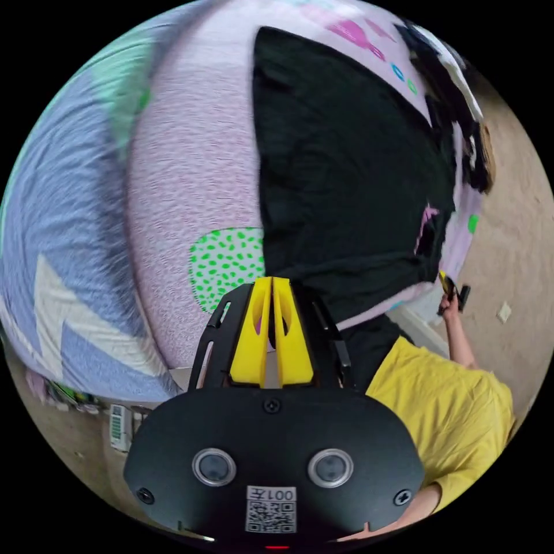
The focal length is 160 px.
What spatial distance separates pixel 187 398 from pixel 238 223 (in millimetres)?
171

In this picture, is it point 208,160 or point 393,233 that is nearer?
point 208,160

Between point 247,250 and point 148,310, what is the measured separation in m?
0.159

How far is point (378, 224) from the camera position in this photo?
0.260m

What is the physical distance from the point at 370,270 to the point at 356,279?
0.142 feet

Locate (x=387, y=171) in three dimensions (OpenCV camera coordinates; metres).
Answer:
(0.190, -0.196, 0.206)

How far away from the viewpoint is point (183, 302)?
19.1 cm

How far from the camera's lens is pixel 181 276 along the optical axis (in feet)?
0.574

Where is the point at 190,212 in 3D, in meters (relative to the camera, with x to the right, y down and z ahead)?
(-0.094, -0.075, 0.147)

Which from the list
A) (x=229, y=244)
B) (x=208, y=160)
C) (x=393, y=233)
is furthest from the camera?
(x=393, y=233)

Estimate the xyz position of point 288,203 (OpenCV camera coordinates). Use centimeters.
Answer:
(1.1, -9.5, 18.1)

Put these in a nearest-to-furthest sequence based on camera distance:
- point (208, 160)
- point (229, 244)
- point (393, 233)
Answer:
point (208, 160)
point (229, 244)
point (393, 233)

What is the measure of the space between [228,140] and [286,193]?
0.089m

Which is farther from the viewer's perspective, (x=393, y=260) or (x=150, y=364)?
(x=393, y=260)

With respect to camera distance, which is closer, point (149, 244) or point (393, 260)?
point (149, 244)

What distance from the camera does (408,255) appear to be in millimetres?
350

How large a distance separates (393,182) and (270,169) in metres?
0.241

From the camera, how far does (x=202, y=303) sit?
20.3 centimetres

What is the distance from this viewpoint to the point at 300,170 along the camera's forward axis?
0.164 m

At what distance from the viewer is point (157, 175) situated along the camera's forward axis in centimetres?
11.3

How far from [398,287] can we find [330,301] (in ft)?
0.905

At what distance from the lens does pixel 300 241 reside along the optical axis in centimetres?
21.5

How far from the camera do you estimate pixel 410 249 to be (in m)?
0.352
